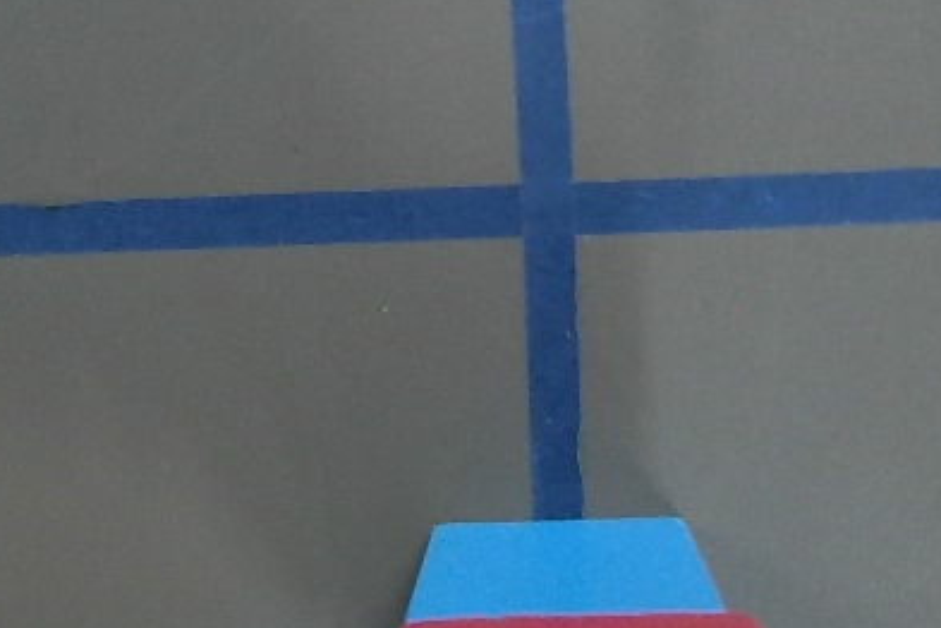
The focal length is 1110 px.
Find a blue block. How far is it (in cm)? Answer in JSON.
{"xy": [626, 557], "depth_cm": 19.3}
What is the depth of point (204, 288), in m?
0.215
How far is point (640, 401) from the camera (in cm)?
21.3
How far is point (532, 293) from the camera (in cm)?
21.3
